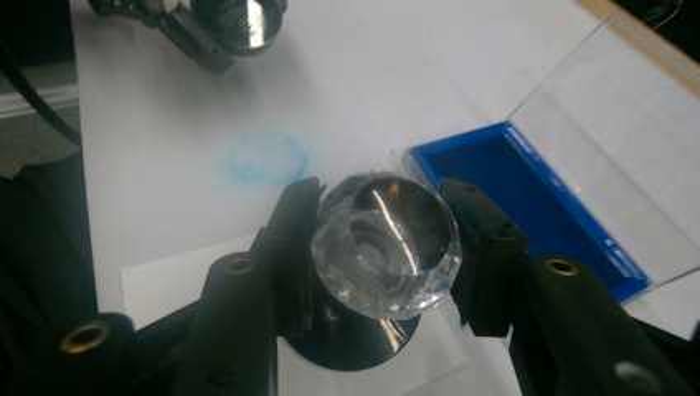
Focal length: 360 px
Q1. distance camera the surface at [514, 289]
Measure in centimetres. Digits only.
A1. 7.6

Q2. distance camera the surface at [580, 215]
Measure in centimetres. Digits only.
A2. 21.9

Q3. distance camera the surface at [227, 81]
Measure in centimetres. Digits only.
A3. 26.5

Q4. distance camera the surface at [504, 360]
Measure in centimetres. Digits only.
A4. 18.2

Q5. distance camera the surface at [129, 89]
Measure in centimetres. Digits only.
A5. 24.9

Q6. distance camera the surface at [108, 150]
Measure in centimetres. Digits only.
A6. 22.0

